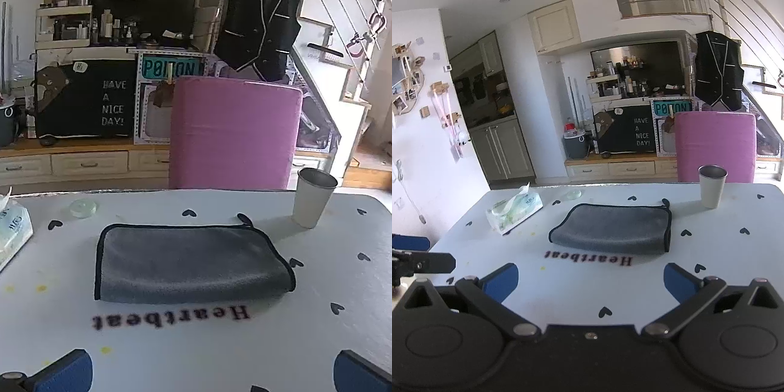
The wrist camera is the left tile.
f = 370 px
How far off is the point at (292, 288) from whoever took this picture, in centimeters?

About 53.6 cm

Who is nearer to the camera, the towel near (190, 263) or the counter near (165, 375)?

The counter

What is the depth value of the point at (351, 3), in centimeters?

About 200.5 cm

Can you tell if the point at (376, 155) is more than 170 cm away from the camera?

Yep

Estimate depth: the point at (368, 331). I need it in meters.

About 0.493 m

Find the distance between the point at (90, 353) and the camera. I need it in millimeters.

About 415 mm

